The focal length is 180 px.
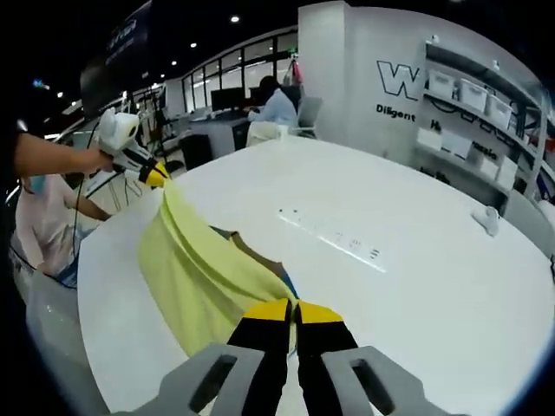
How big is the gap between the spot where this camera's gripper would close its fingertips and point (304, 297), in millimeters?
148

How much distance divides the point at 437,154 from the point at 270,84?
186.7 centimetres

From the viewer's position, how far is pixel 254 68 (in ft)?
10.031

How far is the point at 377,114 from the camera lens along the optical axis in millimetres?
1889

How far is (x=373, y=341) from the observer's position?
0.191 m

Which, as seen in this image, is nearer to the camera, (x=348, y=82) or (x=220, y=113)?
(x=348, y=82)

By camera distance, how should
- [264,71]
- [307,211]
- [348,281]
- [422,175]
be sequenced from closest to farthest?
[348,281], [307,211], [422,175], [264,71]

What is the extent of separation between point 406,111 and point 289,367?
2.523m

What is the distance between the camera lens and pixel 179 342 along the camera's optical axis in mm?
185

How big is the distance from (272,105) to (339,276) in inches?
75.94

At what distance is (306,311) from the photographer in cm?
9.0

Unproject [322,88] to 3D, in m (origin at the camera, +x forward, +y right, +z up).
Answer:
(1.929, 0.448, 1.661)

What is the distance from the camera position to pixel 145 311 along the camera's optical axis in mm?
214

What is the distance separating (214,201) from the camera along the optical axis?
0.469 metres

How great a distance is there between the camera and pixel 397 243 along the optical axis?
337 mm

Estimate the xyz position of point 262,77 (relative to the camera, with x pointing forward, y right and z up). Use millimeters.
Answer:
(3090, -543, 3001)

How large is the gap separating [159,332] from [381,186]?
0.658 m

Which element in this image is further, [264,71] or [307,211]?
[264,71]

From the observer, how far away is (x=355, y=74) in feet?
5.691

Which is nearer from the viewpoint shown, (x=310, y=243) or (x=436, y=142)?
(x=310, y=243)

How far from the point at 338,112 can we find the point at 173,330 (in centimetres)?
249.6

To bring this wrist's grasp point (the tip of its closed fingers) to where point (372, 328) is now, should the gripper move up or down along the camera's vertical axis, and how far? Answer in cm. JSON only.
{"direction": "down", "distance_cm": 10.5}

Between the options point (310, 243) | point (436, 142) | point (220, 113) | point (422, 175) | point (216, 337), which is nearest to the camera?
point (216, 337)

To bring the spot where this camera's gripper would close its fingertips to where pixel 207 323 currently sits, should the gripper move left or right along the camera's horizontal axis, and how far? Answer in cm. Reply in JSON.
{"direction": "left", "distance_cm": 12.5}

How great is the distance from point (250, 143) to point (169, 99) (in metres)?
5.475

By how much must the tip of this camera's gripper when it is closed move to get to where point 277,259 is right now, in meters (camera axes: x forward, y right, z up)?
(0.190, -0.030, -0.020)

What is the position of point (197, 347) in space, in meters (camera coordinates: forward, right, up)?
(0.182, -0.125, -0.181)
